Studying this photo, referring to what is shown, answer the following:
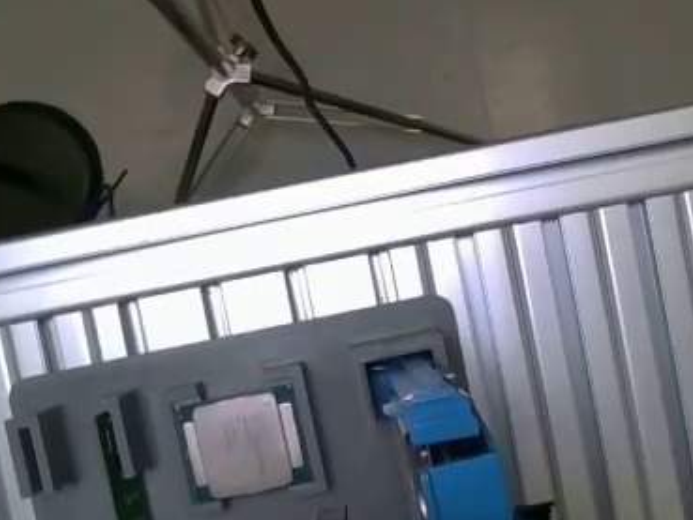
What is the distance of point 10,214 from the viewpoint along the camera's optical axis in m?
1.119

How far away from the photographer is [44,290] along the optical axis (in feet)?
1.145

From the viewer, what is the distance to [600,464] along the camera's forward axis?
1.092ft

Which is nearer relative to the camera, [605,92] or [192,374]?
[192,374]

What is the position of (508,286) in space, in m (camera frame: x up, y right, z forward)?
(-0.012, 0.074, 0.341)

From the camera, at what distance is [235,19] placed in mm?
1172

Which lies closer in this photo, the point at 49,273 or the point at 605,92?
the point at 49,273

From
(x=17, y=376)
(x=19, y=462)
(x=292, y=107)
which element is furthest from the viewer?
(x=292, y=107)

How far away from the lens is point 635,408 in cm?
33.5

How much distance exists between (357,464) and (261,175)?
0.828 metres

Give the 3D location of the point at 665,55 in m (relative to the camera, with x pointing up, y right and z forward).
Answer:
(0.313, 0.489, 1.139)

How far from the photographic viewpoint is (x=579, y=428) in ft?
1.098

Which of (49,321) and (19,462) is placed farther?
(49,321)

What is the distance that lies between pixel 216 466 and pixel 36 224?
903 millimetres

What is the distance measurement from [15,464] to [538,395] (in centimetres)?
23.2

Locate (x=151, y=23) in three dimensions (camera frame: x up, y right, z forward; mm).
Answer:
(364, -301, 1177)

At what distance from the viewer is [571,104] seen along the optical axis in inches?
44.82

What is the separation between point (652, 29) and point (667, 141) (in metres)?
0.912

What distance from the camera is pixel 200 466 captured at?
12.68 inches

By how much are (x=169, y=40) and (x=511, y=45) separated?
0.525 metres

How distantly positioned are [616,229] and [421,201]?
0.299 ft

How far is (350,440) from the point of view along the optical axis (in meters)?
0.331

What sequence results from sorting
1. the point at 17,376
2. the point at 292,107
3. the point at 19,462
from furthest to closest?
1. the point at 292,107
2. the point at 17,376
3. the point at 19,462
